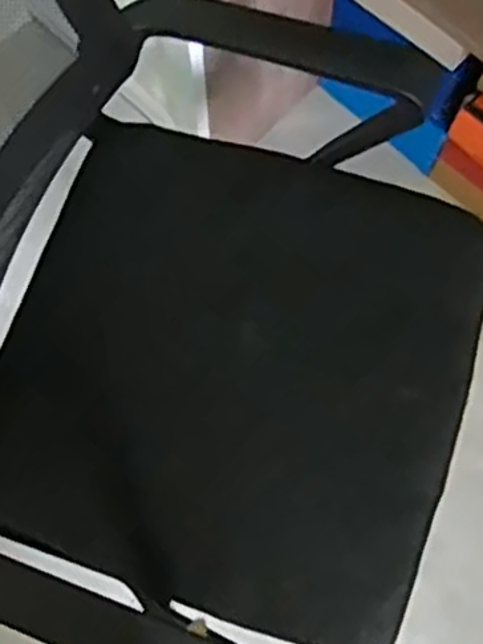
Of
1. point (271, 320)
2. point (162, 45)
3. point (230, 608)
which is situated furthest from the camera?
point (162, 45)

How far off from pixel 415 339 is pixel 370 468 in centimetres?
13.2

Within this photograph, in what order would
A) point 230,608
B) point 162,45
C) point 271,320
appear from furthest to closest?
point 162,45 → point 271,320 → point 230,608

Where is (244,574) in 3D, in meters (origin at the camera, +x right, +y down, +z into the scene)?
(0.003, 0.227, 0.792)

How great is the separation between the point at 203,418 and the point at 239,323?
10.2 centimetres

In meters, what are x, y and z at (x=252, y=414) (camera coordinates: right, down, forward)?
(0.011, 0.090, 0.843)

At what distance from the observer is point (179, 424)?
841 mm

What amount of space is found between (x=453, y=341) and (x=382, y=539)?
0.20 metres

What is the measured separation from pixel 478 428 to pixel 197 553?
1.991 ft

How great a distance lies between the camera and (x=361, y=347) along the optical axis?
849mm

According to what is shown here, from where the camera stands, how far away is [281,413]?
84.0cm

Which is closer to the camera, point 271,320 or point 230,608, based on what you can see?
point 230,608

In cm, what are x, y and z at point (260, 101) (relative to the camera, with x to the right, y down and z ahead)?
(2.9, -32.8, 127.3)

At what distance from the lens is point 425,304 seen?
0.85 metres

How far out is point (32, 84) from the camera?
70.4 centimetres

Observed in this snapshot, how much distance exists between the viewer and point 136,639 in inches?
24.29

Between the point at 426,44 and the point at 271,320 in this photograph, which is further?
the point at 426,44

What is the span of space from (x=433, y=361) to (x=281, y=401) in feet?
0.50

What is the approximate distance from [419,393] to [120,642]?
1.218 ft

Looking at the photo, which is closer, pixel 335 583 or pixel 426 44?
pixel 335 583

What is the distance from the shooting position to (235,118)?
1281mm

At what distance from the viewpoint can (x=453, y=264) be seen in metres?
0.86

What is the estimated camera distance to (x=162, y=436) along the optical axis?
2.747ft
